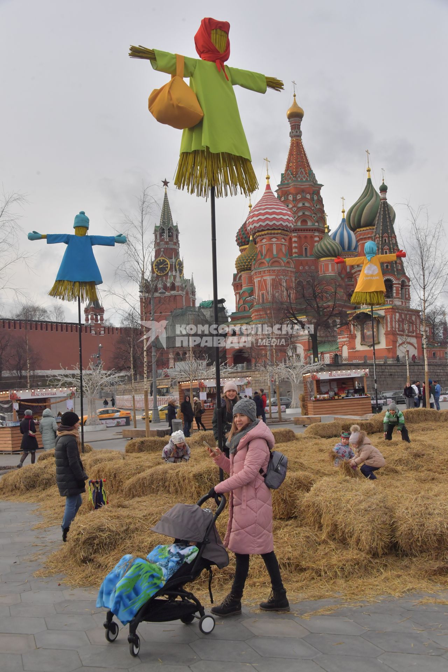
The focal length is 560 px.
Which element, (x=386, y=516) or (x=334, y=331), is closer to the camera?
(x=386, y=516)

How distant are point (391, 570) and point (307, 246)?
63.8 metres

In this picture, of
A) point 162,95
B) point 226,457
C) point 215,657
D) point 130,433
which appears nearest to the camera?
point 215,657

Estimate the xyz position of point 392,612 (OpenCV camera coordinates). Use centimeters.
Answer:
(130, 213, 429)

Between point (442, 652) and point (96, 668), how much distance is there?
7.37 feet

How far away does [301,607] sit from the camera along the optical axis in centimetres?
449

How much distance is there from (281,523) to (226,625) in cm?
235

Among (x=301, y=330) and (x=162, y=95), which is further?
(x=301, y=330)

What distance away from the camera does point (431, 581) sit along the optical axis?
16.3 feet

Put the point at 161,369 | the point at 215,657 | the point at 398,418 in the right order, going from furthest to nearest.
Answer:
the point at 161,369 > the point at 398,418 > the point at 215,657

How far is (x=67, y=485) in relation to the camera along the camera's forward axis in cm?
679

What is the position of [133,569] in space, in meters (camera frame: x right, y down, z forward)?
(-0.64, 1.64, 3.92)

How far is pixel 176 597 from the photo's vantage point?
4.16m

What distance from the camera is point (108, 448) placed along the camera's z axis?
1725cm

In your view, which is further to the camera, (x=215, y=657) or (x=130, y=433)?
(x=130, y=433)

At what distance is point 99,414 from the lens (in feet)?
120

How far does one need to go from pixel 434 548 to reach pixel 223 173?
452cm

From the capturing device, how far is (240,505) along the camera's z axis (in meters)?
4.41

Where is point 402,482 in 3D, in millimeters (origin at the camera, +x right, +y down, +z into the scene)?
(2533, 2085, 7906)

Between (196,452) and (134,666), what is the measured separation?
21.6 feet

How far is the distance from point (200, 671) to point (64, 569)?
8.67ft

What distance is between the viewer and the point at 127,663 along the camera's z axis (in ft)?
12.0

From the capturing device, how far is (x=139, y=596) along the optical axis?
12.8ft
